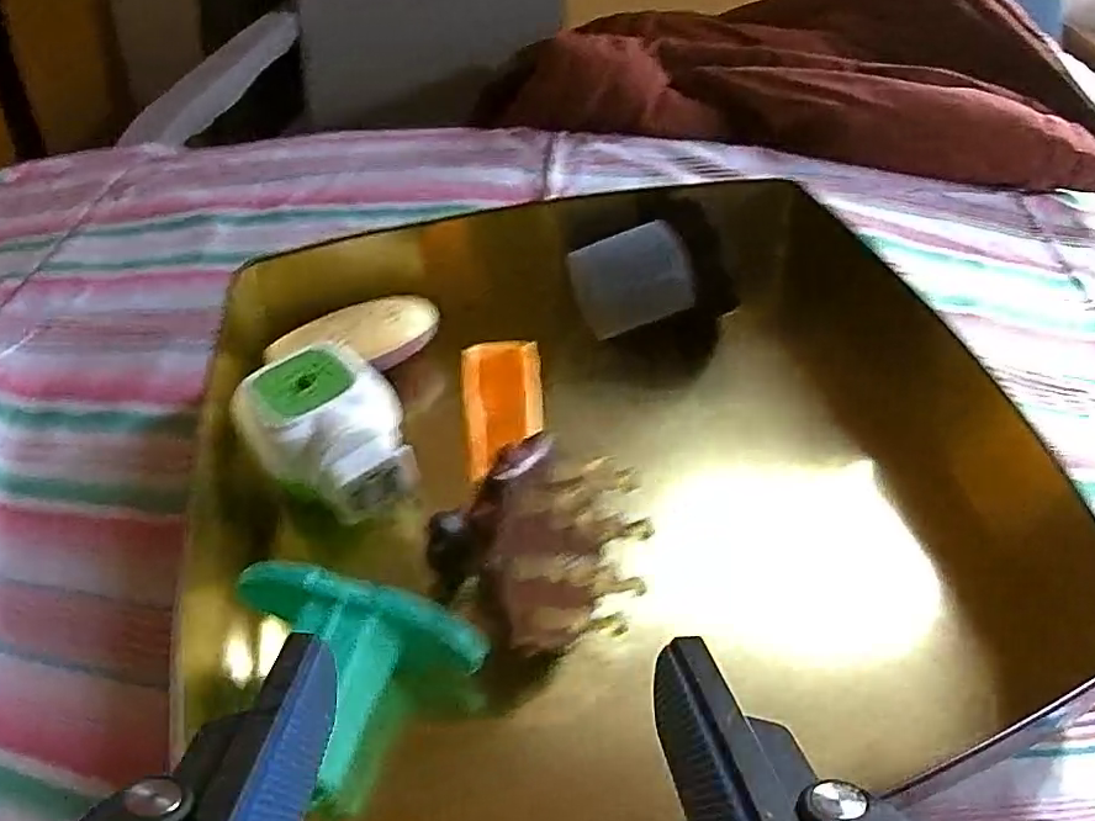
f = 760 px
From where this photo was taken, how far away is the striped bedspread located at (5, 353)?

38.4 centimetres

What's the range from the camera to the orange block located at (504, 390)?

28.3 centimetres

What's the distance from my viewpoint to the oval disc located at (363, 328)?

31.7 centimetres

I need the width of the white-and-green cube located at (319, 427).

5.4 centimetres

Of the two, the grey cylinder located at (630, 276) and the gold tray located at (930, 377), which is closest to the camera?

the gold tray

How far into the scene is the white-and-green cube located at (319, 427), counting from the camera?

25.0 centimetres

